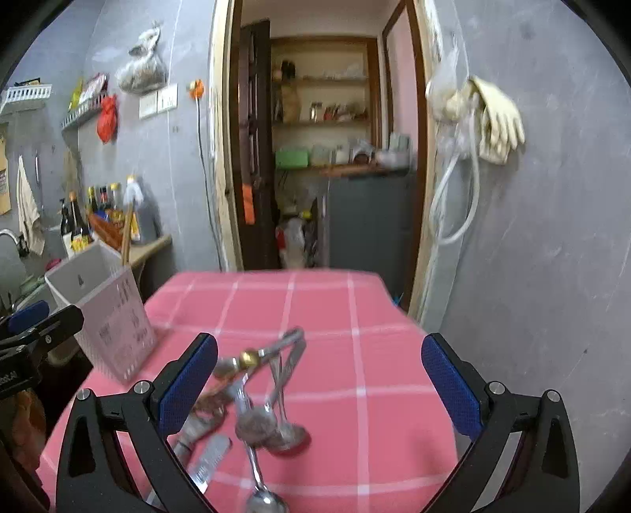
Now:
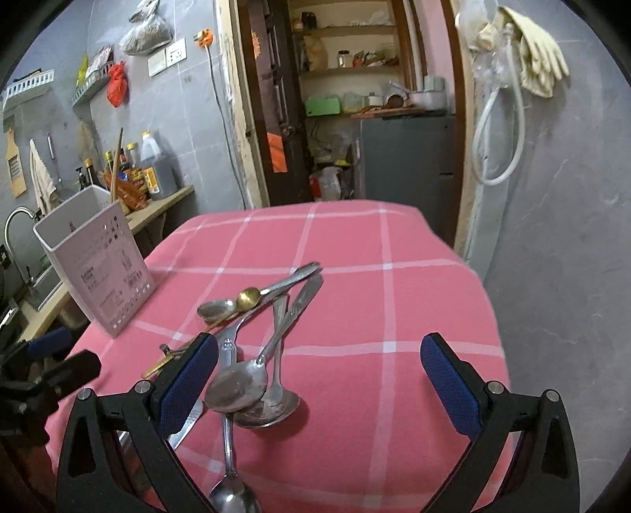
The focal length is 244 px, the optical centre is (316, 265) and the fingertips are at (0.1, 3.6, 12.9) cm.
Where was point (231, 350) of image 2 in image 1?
[244, 399]
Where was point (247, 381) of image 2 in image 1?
[263, 420]
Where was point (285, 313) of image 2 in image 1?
[280, 370]
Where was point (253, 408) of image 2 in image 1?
[273, 438]
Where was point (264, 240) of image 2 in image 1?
[253, 307]
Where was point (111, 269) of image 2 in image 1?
[123, 327]
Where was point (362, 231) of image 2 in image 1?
[334, 301]
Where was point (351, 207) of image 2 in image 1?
[324, 277]
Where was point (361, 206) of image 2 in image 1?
[332, 276]
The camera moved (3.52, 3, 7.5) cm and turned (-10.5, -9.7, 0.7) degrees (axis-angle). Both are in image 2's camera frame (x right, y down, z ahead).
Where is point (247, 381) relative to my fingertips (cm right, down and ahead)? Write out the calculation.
In image 1: (263, 420)
Lens distortion: large, but it mostly cancels out here
With the camera's turn undone = (263, 420) rotated by (10.5, 9.7, -0.7) degrees = (309, 361)
Disparity in x = 309 - 247 = 62 px
Pixels from centre = 309 - 316 = -7 px
Depth = (focal length × move right - pixels from centre × move ahead) / disparity = (244 × 3.52 - (-7) × 7.5) / 62 = (858.88 - (-52.5)) / 62 = 911.38 / 62 = 14.7 cm
Right of the camera ≈ -4.7 cm
Down from the camera ≈ 7.8 cm
Offset = (right, down, depth) - fingertips = (-4.7, 7.8, 14.7) - (0.1, 3.6, 12.9) = (-4.8, 4.2, 1.8) cm
If I closed now, would that point be between the fingertips? no
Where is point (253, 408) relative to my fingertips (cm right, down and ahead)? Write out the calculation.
In image 1: (273, 438)
Lens distortion: large, but it mostly cancels out here
With the camera's turn undone = (273, 438) rotated by (10.5, 9.7, -0.7) degrees = (319, 376)
Disparity in x = 319 - 253 = 66 px
Pixels from centre = 319 - 316 = 3 px
Depth = (focal length × move right - pixels from centre × move ahead) / disparity = (244 × 3.52 - 3 × 7.5) / 66 = (858.88 - 22.5) / 66 = 836.38 / 66 = 12.7 cm
Right of the camera ≈ -3.9 cm
Down from the camera ≈ 8.8 cm
Offset = (right, down, depth) - fingertips = (-3.9, 8.8, 12.7) - (0.1, 3.6, 12.9) = (-4.0, 5.2, -0.2) cm
If I closed now, would that point be between the fingertips? no
